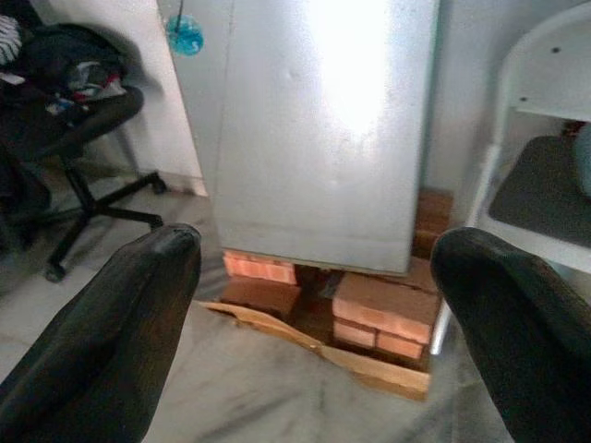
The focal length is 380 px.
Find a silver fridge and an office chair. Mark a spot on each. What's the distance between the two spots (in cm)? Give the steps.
Silver fridge: pixel (314, 128), depth ≈ 68.2 cm
Office chair: pixel (68, 119), depth ≈ 102.2 cm
Difference across the image ≈ 66.4 cm
Depth difference = 102.2 - 68.2 = 34.0 cm
Total distance = √(difference across the image² + depth difference²) = √(66.4² + 34.0²) = 74.6 cm
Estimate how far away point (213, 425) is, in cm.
81.4
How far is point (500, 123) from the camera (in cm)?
62.0
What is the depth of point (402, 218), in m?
0.736
